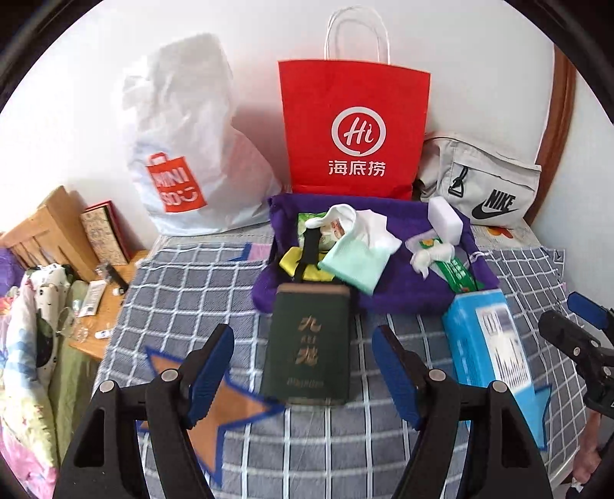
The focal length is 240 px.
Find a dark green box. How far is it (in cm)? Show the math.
Pixel: (309, 345)
Endpoints: (268, 341), (350, 345)
Span in pixels = √((350 - 268)² + (345 - 341)²) = 82 px
Real span ≈ 7.6 cm
Distance from the camera = focal length · real span / span in pixels = 240 · 7.6 / 82 = 22.2 cm
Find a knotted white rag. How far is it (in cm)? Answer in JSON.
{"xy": [429, 256], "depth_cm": 31.1}
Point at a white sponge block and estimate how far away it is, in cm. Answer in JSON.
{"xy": [444, 219], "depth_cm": 32.0}
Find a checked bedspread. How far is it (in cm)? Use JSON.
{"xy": [184, 291], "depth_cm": 32.2}
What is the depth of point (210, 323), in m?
0.289
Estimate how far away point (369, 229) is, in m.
0.290
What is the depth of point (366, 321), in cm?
28.3
